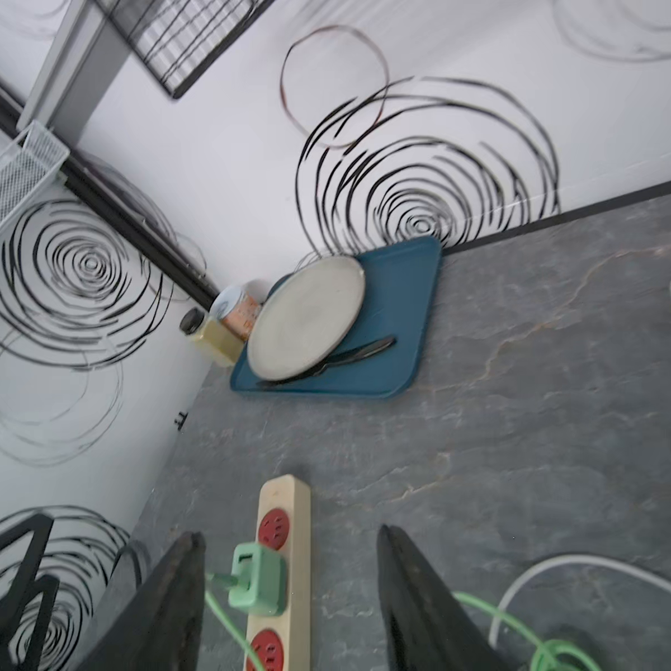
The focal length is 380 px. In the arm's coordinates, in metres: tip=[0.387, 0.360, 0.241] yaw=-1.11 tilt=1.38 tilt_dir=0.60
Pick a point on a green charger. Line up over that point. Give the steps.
Green charger: at (256, 578)
Going straight down, the gripper lands: below the image
Gap right in the image ≈ -0.147 m
Gap up in the image ≈ 0.064 m
Image right, in the arm's axes = (cos(yaw), sin(yaw)) = (cos(-1.11), sin(-1.11)) = (0.445, -0.896)
Image up, in the arm's axes = (-sin(yaw), cos(yaw)) = (0.896, 0.445)
Move = gap right × image right + gap up × image up = -0.147 × (0.445, -0.896) + 0.064 × (0.896, 0.445) = (-0.008, 0.160) m
New position = tip + move = (0.387, 0.360) + (-0.008, 0.160) = (0.379, 0.520) m
Length of the move = √((-0.008)² + 0.160²) = 0.160 m
Already lined up (within 0.02 m)? 0.160 ≥ 0.02, so no
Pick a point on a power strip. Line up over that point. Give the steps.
Power strip: at (284, 505)
Going straight down, the gripper lands: below the image
Gap right in the image ≈ -0.157 m
Gap up in the image ≈ 0.137 m
Image right, in the arm's axes = (cos(yaw), sin(yaw)) = (cos(-1.11), sin(-1.11)) = (0.445, -0.896)
Image up, in the arm's axes = (-sin(yaw), cos(yaw)) = (0.896, 0.445)
Move = gap right × image right + gap up × image up = -0.157 × (0.445, -0.896) + 0.137 × (0.896, 0.445) = (0.053, 0.202) m
New position = tip + move = (0.387, 0.360) + (0.053, 0.202) = (0.440, 0.562) m
Length of the move = √(0.053² + 0.202²) = 0.209 m
Already lined up (within 0.02 m)? 0.209 ≥ 0.02, so no
